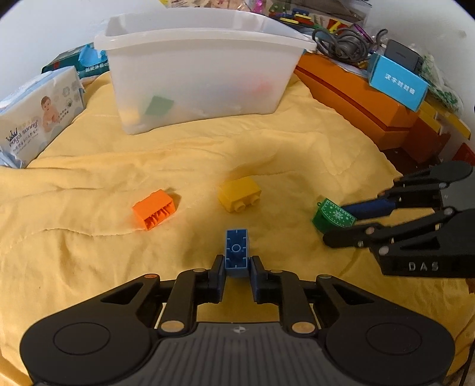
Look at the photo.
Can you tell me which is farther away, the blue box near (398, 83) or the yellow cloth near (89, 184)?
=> The blue box.
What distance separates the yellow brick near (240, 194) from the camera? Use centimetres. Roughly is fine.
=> 19 centimetres.
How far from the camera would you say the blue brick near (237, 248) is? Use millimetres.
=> 154 millimetres.
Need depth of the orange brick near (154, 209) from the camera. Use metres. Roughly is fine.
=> 0.17 metres.
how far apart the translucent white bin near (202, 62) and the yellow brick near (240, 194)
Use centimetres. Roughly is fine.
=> 15 centimetres.
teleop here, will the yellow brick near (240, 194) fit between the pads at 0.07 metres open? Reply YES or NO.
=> YES.
